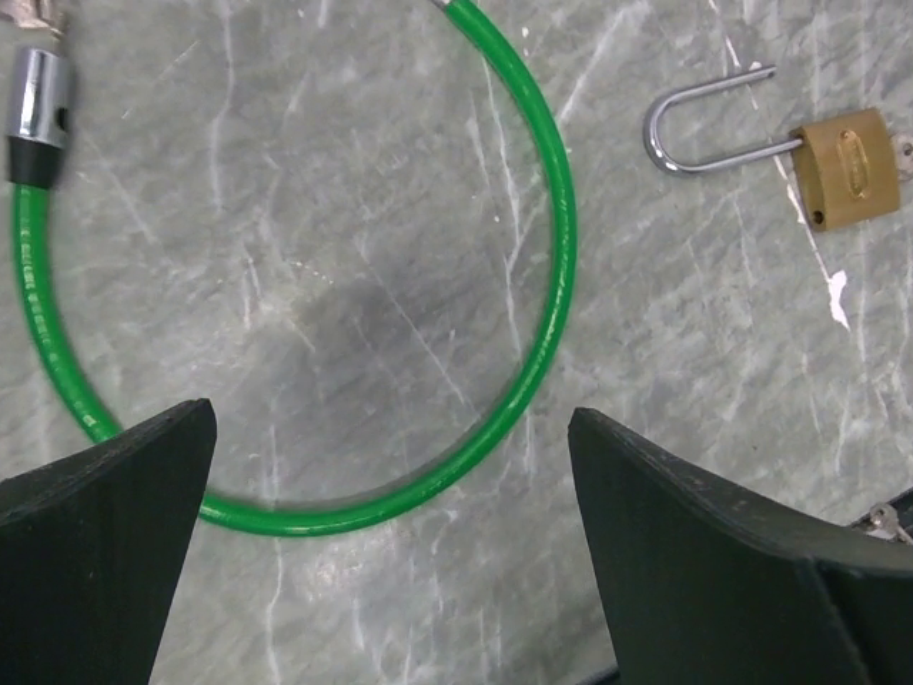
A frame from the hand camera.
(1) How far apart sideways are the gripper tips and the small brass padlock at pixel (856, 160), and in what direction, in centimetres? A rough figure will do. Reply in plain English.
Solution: The side-to-side move that centers the gripper on the small brass padlock at pixel (856, 160) is 23 centimetres to the right.
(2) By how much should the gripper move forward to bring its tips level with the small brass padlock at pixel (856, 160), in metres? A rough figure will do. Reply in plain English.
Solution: Measured along the approach axis, the fingertips are short of the small brass padlock at pixel (856, 160) by 0.20 metres.
